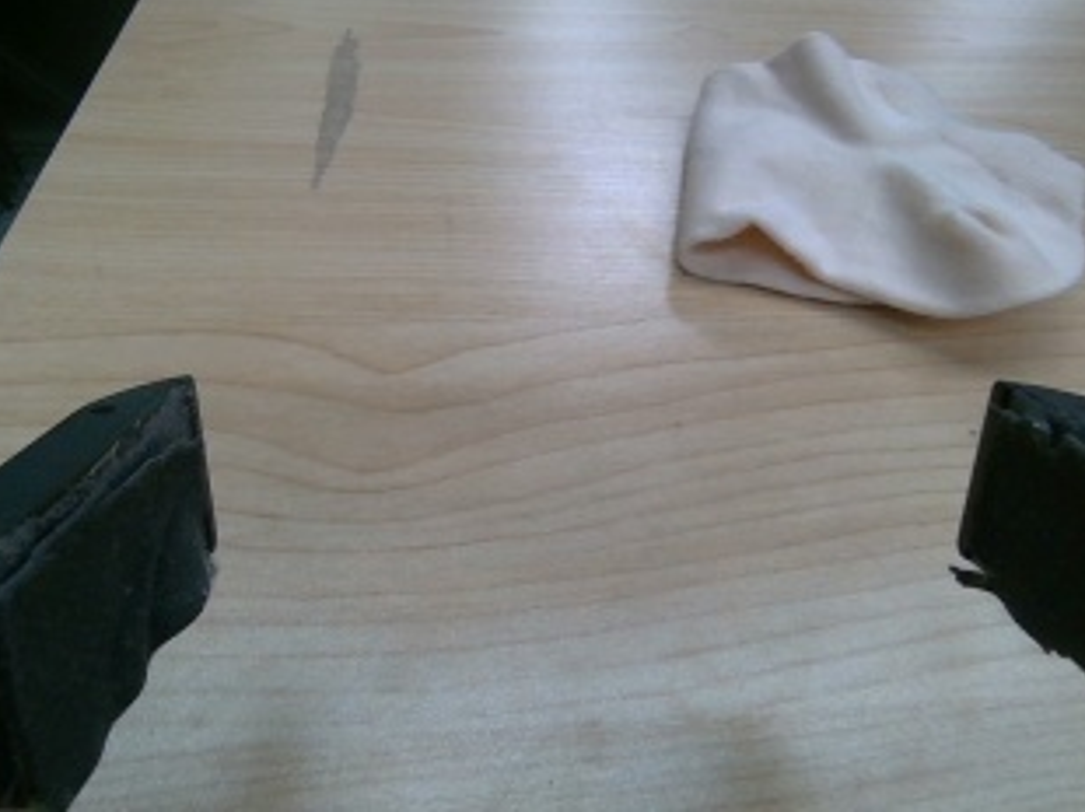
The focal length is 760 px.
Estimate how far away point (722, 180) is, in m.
0.185
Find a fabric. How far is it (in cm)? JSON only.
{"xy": [866, 201], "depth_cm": 18.3}
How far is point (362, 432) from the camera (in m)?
0.146
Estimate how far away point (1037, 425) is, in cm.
7.7
